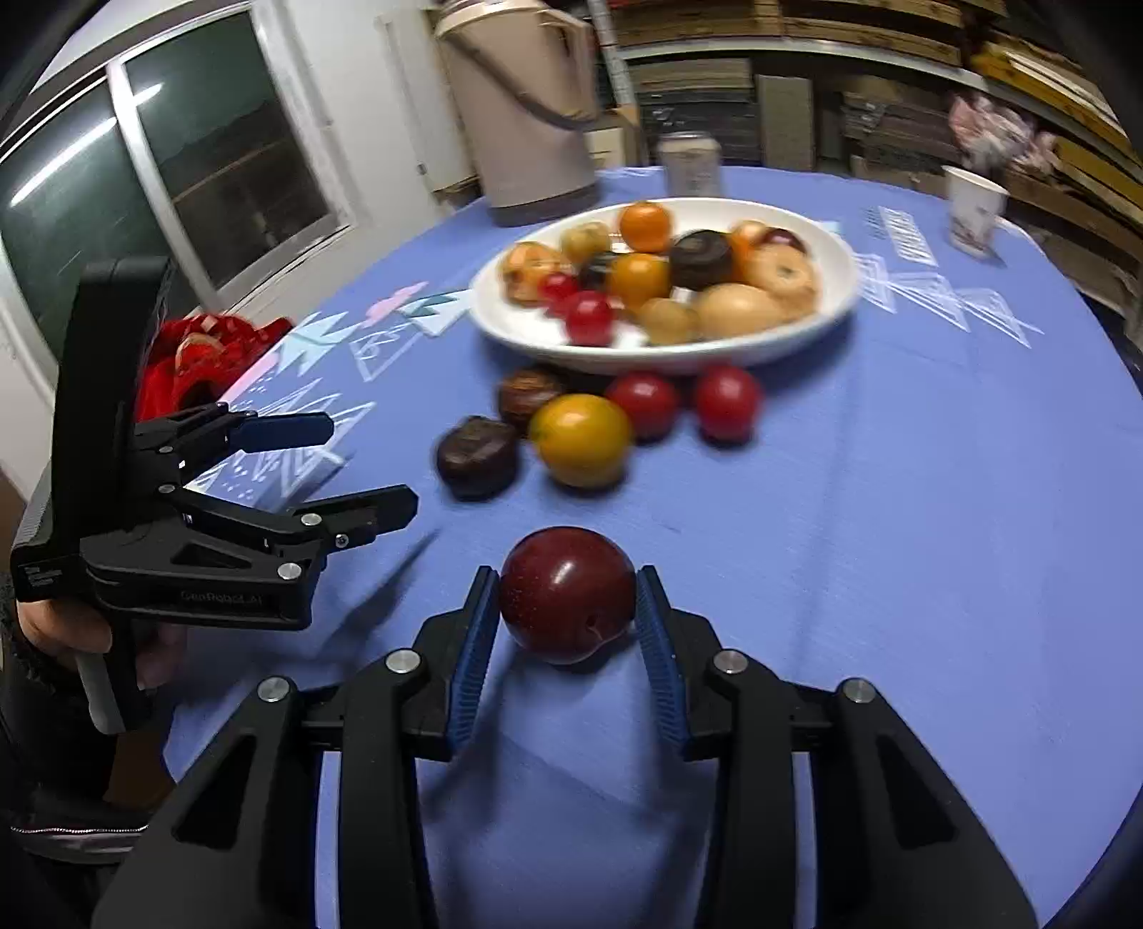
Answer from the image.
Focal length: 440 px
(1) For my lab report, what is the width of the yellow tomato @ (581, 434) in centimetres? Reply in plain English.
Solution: That'd be about 3.9cm.
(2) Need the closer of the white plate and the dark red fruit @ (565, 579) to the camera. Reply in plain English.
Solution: The dark red fruit, by the look of it.
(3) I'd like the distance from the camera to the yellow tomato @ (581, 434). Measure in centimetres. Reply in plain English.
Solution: Its depth is about 16.3cm.
